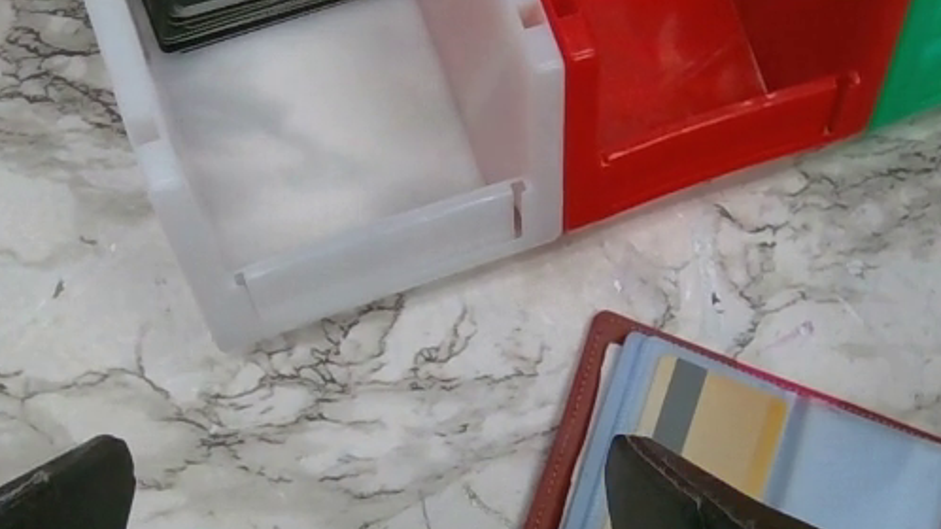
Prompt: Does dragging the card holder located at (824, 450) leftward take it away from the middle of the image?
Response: No

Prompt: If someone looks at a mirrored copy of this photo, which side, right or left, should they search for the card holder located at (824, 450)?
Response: Left

